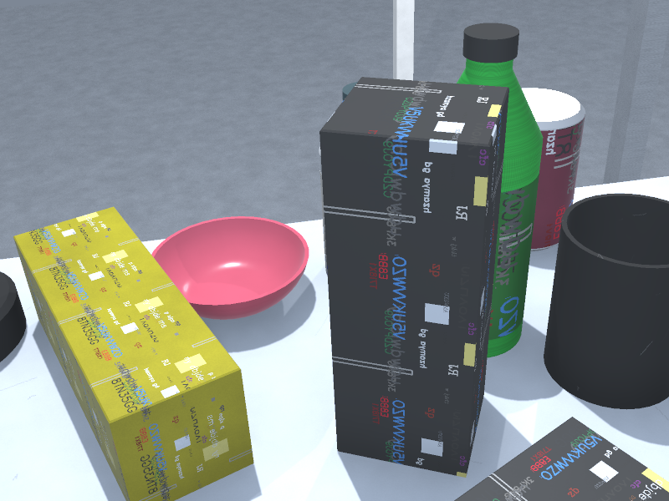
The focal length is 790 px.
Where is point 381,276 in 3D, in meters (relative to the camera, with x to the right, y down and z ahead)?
(0.023, 0.013, 0.375)

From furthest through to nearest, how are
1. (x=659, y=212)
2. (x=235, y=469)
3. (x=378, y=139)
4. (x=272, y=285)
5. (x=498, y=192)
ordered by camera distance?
(x=272, y=285) → (x=659, y=212) → (x=235, y=469) → (x=498, y=192) → (x=378, y=139)

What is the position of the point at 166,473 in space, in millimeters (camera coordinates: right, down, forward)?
(-88, 117, 413)

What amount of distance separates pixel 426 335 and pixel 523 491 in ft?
0.29

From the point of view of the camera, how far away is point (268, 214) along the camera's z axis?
2.34 m

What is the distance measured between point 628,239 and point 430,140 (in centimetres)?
22.5

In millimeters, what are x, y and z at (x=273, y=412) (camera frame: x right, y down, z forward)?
(-37, 99, 480)

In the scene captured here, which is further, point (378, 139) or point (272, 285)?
point (272, 285)

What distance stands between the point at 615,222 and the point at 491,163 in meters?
0.19

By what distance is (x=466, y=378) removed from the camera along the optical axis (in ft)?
1.29

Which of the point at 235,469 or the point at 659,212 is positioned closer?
the point at 235,469

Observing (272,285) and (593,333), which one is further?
(272,285)

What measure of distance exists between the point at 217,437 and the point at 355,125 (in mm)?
188

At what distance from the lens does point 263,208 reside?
237.0 cm

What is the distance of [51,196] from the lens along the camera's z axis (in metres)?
2.49

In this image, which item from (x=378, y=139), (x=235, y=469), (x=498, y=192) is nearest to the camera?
(x=378, y=139)

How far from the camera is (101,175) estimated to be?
2.60m

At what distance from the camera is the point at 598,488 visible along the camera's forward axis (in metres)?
0.33

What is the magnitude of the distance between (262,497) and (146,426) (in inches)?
3.12

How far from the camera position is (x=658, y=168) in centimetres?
248.3

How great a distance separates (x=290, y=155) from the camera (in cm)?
266.9

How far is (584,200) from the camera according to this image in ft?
1.57

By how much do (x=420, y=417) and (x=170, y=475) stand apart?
136 millimetres
